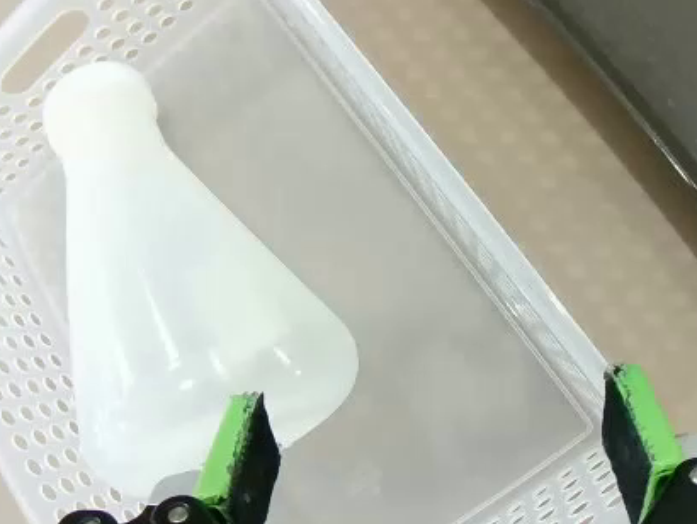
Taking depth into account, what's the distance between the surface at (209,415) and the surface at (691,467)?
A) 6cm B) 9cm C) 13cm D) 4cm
C)
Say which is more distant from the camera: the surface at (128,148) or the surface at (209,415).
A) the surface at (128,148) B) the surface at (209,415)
A)
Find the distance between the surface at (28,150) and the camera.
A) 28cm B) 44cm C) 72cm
A)
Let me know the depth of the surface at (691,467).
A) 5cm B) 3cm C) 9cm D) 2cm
C)
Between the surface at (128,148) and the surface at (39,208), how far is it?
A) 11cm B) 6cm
A)
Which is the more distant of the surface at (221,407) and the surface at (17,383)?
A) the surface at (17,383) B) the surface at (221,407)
A)
